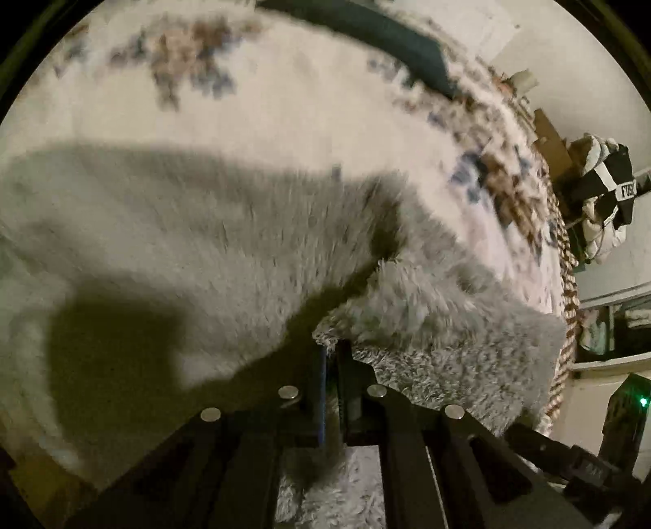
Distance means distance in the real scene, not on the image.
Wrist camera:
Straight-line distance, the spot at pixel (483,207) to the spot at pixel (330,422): 25.2 centimeters.
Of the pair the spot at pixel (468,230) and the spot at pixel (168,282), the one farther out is the spot at pixel (468,230).
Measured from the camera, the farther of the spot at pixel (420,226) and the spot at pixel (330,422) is the spot at pixel (420,226).
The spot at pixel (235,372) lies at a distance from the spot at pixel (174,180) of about 11.0 centimeters.
